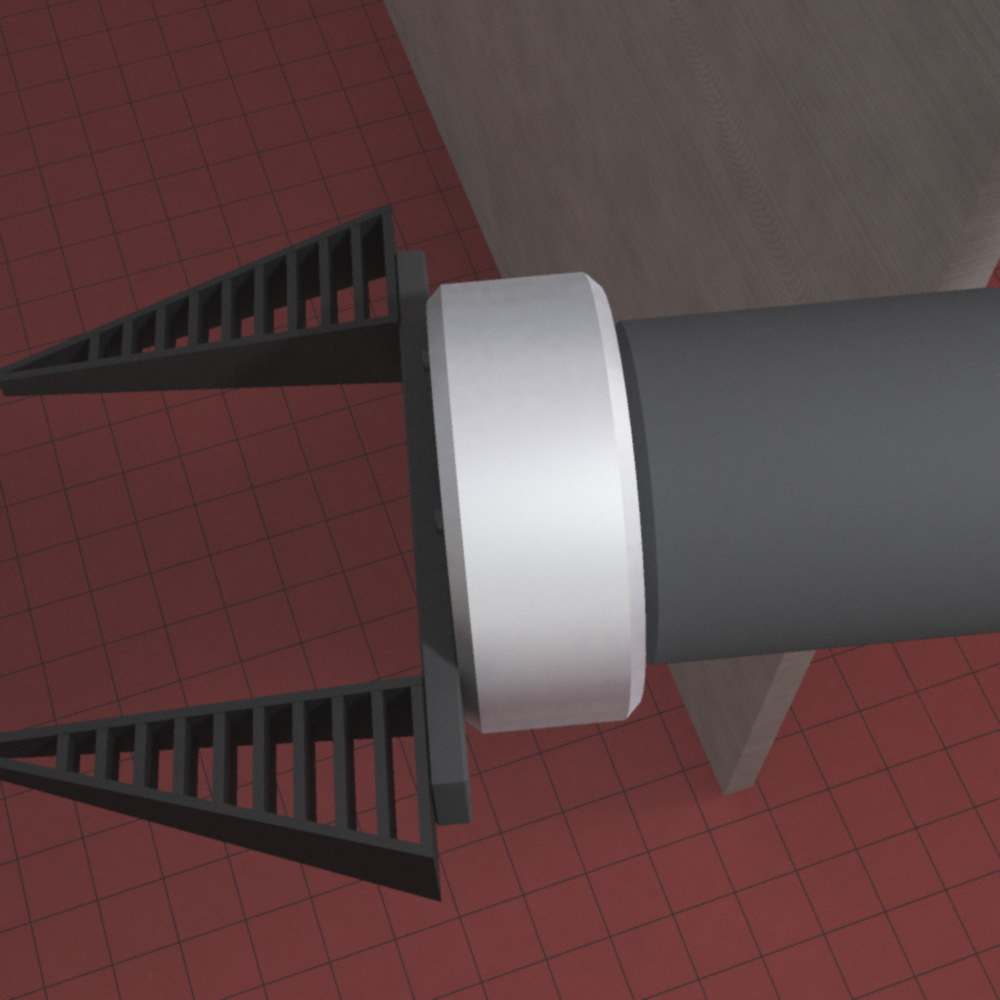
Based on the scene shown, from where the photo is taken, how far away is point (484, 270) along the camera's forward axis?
1.224 meters

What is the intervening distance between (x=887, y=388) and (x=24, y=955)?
0.852 metres

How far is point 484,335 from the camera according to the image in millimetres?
260

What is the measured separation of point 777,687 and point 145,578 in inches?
17.97

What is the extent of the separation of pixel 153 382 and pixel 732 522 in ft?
0.392

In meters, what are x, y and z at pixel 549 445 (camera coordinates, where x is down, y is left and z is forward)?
(-0.008, -0.008, 0.250)

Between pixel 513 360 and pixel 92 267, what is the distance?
3.369 feet

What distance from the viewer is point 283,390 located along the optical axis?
1.172 m

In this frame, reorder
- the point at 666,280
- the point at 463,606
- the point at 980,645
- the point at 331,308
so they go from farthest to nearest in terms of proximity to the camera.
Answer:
the point at 980,645, the point at 666,280, the point at 331,308, the point at 463,606

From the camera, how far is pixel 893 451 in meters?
0.259

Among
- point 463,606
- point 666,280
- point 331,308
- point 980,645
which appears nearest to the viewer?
point 463,606

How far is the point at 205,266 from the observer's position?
1223 millimetres

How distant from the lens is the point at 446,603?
0.268 m

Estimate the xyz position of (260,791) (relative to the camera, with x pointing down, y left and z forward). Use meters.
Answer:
(0.045, 0.037, 0.251)

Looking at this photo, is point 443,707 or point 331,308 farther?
point 331,308

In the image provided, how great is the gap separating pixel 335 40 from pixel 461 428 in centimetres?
115.1

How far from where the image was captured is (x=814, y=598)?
0.266m

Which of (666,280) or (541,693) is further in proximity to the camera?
(666,280)

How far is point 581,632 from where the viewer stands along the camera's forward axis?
25.5 cm

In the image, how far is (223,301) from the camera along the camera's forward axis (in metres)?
0.311

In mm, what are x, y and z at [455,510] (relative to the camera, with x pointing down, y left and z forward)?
(2, 7, 249)
